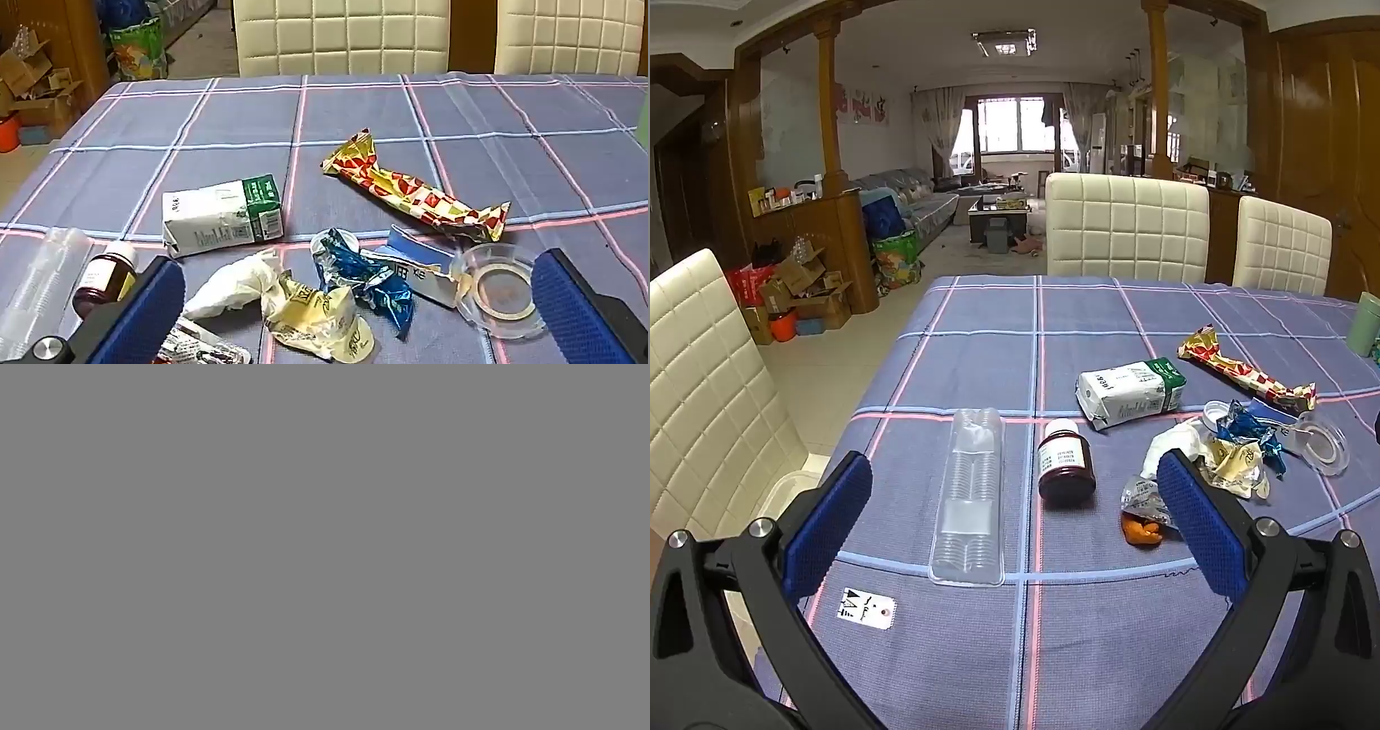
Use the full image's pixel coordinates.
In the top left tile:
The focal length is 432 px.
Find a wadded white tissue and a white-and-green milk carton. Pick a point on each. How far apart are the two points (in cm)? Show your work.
Wadded white tissue: at (234, 288), depth ~ 28.1 cm
White-and-green milk carton: at (221, 215), depth ~ 33.9 cm
Difference across the image ~ 4.8 cm
Depth difference = 33.9 - 28.1 = 5.8 cm
Straight-line distance = sqrt(difference across the image**2 + depth difference**2) = sqrt(4.8**2 + 5.8**2) = 7.5 cm
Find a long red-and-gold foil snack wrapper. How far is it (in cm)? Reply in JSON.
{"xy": [416, 198], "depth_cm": 40.7}
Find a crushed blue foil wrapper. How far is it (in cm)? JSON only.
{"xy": [364, 277], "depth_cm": 30.8}
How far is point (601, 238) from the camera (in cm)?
35.8
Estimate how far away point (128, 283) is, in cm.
27.5
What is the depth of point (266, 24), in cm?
73.9
